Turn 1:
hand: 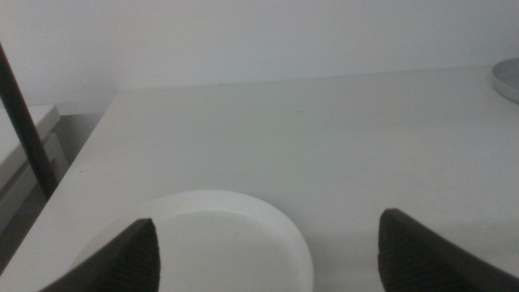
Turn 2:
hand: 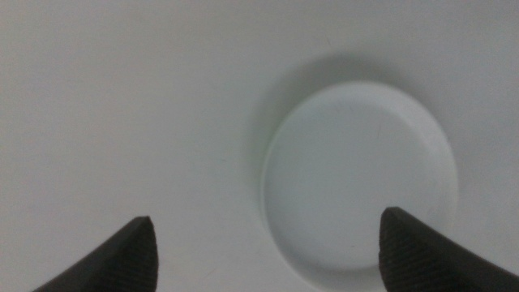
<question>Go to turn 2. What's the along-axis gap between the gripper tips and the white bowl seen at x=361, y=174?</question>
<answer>8.2 inches</answer>
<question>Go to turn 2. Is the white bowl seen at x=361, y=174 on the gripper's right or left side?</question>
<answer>right</answer>
